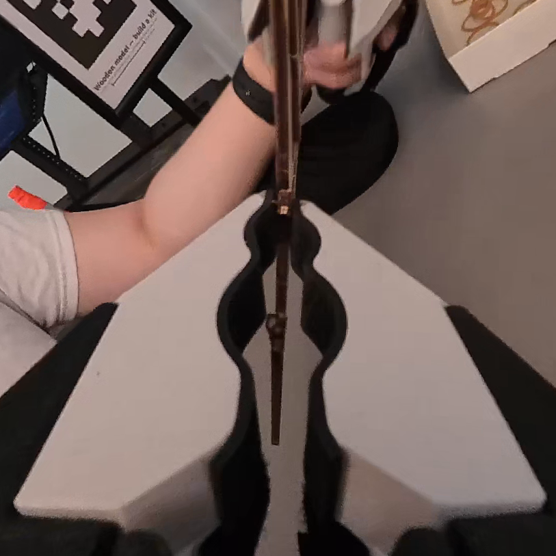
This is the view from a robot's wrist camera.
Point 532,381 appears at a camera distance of 81 millimetres.
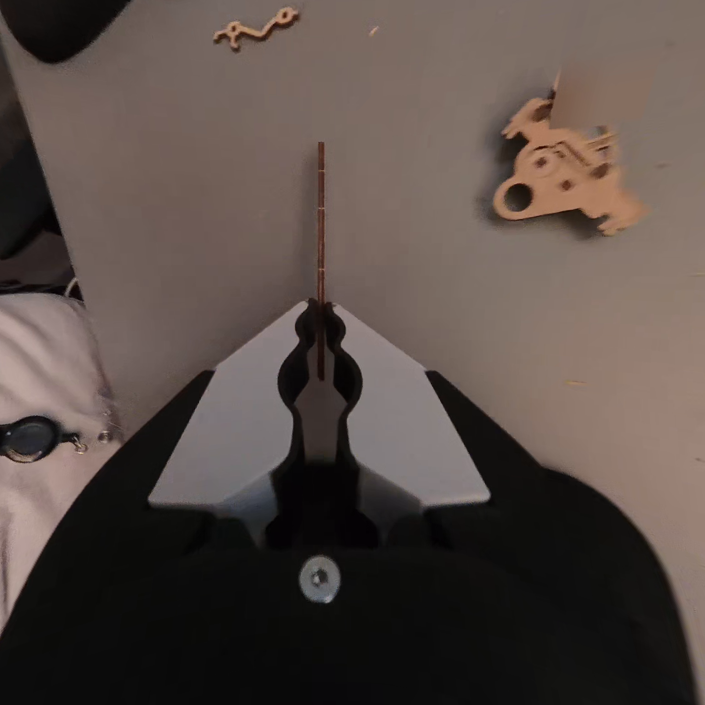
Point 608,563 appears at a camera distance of 123 millimetres.
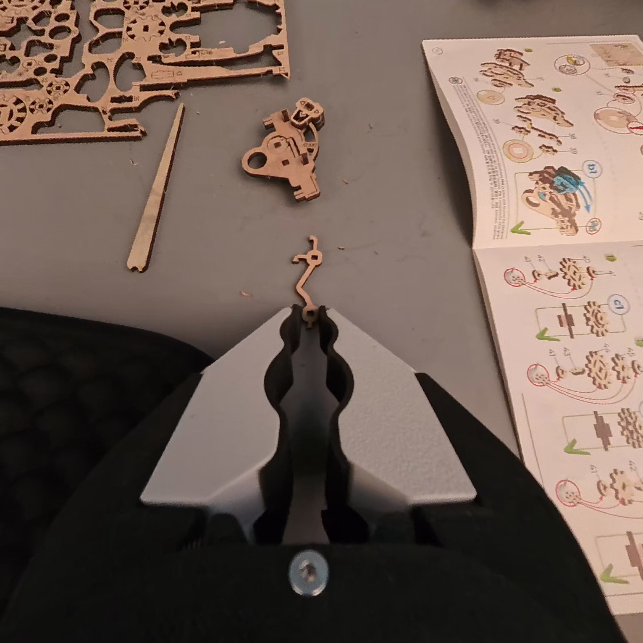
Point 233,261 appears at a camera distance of 165 millimetres.
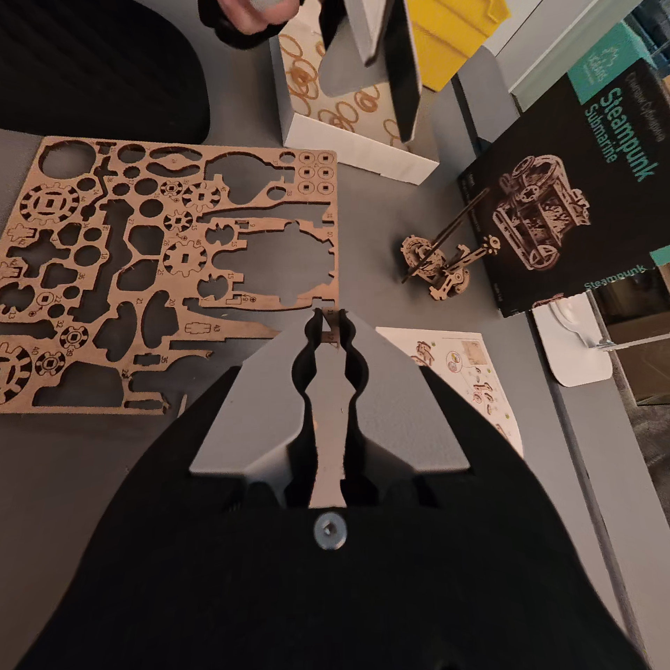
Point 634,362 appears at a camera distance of 1992 millimetres.
